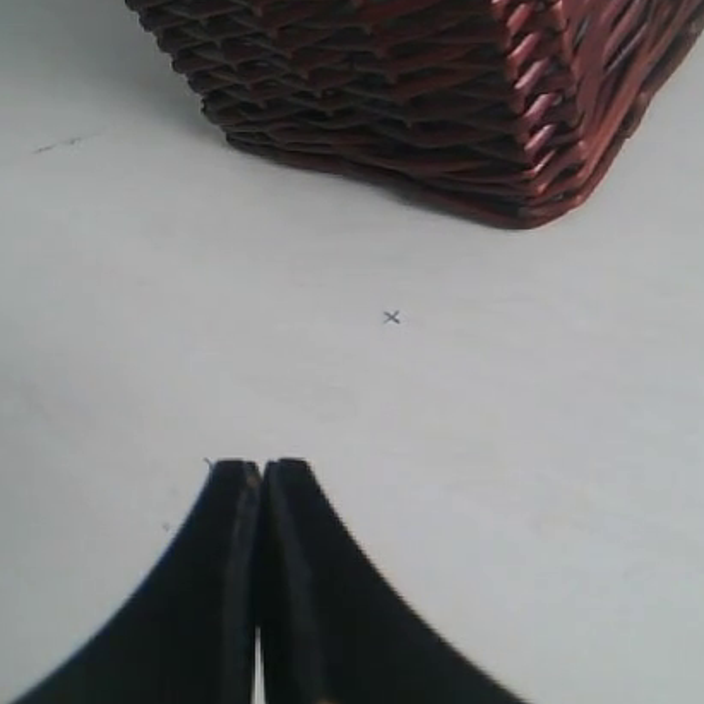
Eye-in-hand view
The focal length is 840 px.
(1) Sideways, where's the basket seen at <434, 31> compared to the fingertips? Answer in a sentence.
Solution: Relative to the jaws, the side-to-side position of the basket seen at <434, 31> is 6.7 cm right.
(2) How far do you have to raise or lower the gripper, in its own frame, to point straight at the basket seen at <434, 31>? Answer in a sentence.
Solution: Viewed through the wrist-mounted camera, the basket seen at <434, 31> is displaced vertically from the gripper's boresight by 5.2 cm up.
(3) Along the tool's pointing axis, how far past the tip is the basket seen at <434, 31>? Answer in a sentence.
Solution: The approach-axis offset between the TCP and the basket seen at <434, 31> is 21.8 cm.
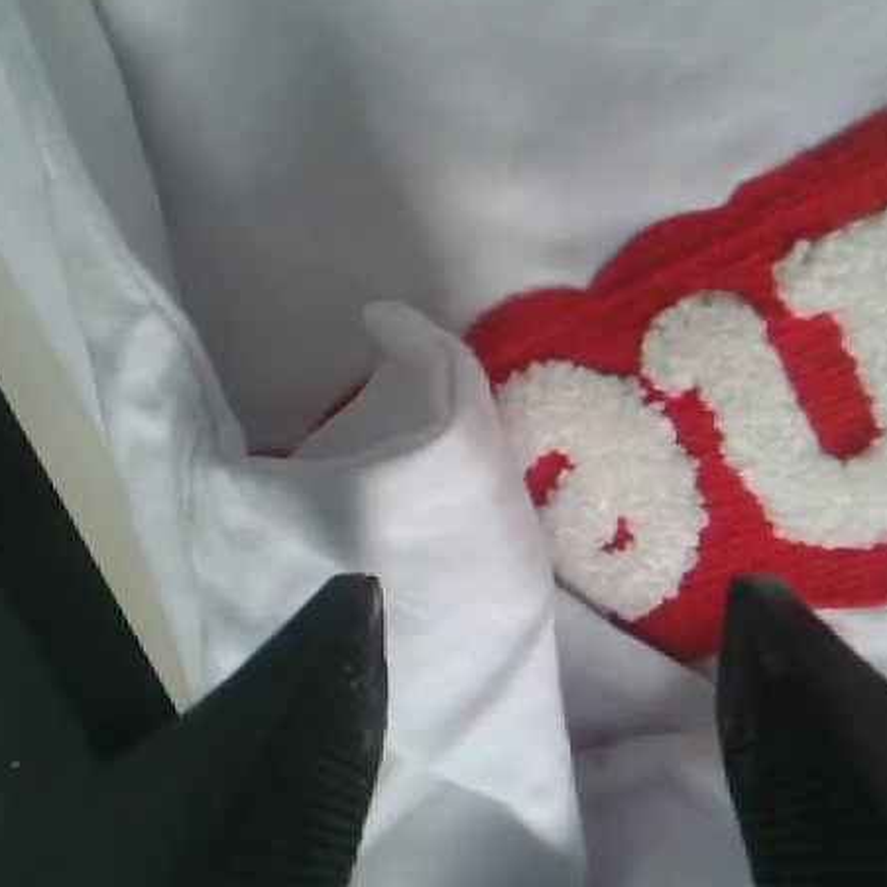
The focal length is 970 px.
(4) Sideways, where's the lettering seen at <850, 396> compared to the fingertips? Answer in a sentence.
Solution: Relative to the jaws, the side-to-side position of the lettering seen at <850, 396> is 4.6 cm right.
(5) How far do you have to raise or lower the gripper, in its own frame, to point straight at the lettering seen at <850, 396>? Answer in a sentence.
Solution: Viewed through the wrist-mounted camera, the lettering seen at <850, 396> is displaced vertically from the gripper's boresight by 1.8 cm up.
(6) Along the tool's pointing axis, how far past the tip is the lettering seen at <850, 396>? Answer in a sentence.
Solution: The approach-axis offset between the TCP and the lettering seen at <850, 396> is 3.5 cm.
